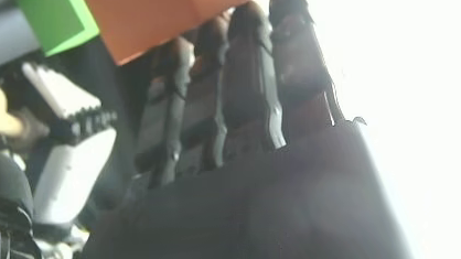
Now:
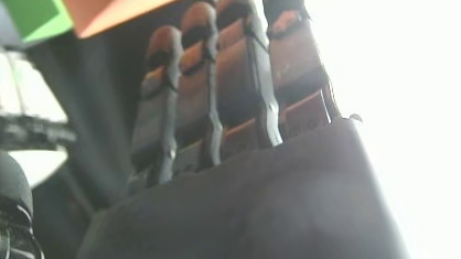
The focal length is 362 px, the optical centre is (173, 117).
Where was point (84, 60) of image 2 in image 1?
[93, 61]
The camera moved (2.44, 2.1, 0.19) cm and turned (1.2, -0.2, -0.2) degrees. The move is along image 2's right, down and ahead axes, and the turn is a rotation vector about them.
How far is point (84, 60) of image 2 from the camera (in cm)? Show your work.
In image 1: (93, 61)
Lens distortion: small
Corrected for the turn = (93, 61) rotated by (-1.2, 0.2, 0.2) degrees = (95, 69)
Disparity in x = 95 − 84 = 11 px
Pixels from centre = 95 − 173 = -78 px
Depth = (focal length × move right − pixels from centre × move ahead) ÷ disparity = (362 × 2.44 − (-78) × 0.19) ÷ 11 = (883.28 − (-14.82)) ÷ 11 = 898.1 ÷ 11 = 81.6 cm
